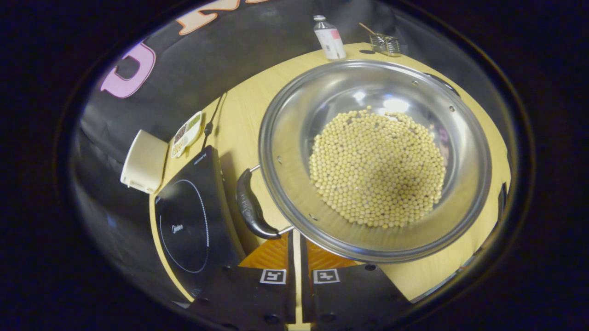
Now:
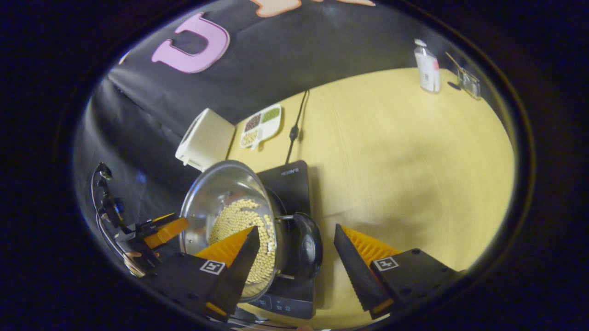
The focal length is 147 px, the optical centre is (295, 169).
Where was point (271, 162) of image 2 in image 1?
hidden
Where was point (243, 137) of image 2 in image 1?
[173, 149]
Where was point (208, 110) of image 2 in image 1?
[141, 131]
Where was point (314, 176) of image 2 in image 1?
[228, 161]
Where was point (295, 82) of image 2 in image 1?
[213, 87]
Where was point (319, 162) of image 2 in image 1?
[231, 148]
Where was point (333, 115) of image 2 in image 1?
[243, 104]
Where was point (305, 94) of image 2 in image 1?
[223, 95]
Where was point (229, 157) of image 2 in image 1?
[165, 172]
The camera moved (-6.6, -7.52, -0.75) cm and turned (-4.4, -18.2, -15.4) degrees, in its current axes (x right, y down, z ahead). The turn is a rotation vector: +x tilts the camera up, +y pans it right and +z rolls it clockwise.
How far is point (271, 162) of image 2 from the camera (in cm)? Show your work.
In image 1: hidden, so can't triangulate
Depth ≈ 37.7 cm
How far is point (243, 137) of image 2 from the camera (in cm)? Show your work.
In image 1: (173, 149)
Lens distortion: too large to triangulate
Depth ≈ 47.9 cm
